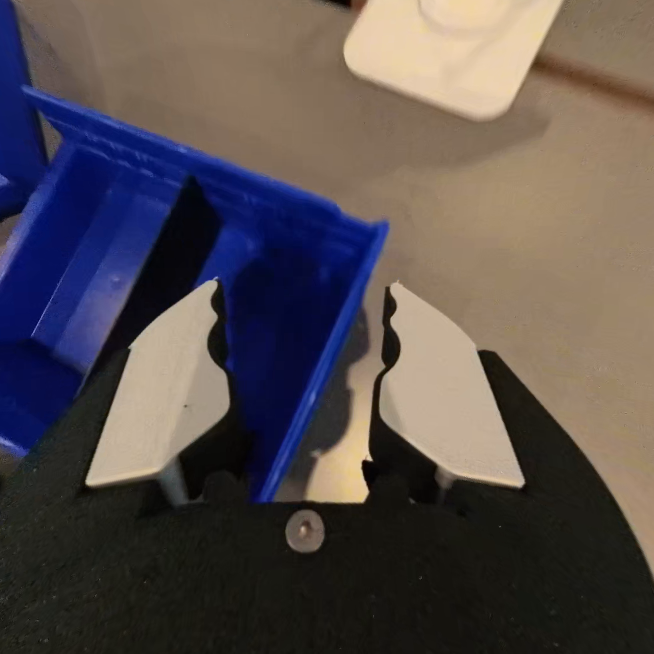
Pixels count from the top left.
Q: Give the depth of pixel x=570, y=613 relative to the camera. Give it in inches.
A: ~1.8 inches.
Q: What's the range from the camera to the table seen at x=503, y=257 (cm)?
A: ~28.6 centimeters.
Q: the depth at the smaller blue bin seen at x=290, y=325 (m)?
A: ~0.287 meters.
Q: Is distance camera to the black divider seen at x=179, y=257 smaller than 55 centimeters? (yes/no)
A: Yes.
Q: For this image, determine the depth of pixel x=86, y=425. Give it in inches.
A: ~2.6 inches.
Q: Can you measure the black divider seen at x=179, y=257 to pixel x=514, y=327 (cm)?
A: ~28.1 centimeters.
